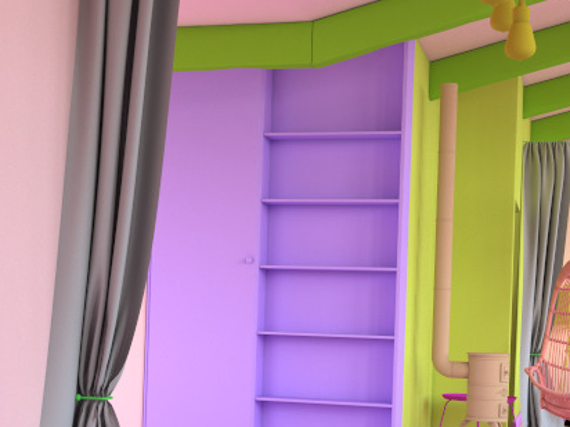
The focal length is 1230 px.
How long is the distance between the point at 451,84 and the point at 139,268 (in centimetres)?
549

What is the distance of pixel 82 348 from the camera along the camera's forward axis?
415 cm

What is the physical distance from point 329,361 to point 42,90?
5.14 metres

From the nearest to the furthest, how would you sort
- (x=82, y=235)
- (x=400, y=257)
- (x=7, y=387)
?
(x=7, y=387) < (x=82, y=235) < (x=400, y=257)

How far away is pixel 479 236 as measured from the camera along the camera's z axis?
417 inches

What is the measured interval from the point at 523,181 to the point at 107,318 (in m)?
8.29

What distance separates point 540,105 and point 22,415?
8.56m

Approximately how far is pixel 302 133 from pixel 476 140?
95.6 inches

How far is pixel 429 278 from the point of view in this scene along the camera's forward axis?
33.4 feet

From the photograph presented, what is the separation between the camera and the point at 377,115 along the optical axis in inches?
349

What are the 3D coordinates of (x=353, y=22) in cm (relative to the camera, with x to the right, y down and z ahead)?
(42, -119, 791)

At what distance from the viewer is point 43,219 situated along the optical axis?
157 inches

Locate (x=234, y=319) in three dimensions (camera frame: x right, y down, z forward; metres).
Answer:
(-0.36, 0.76, 8.72)

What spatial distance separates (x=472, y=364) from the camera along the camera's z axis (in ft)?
29.6

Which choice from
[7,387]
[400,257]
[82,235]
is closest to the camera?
[7,387]

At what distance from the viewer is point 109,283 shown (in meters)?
4.13

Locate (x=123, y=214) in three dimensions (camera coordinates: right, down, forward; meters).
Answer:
(-0.54, 0.00, 4.11)

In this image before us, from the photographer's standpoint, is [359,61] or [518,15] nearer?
[518,15]

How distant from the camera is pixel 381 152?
8.85m

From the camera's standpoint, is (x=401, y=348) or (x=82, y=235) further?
(x=401, y=348)

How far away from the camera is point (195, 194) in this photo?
8.86m

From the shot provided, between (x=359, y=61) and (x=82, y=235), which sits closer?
(x=82, y=235)

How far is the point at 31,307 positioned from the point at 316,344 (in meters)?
5.08
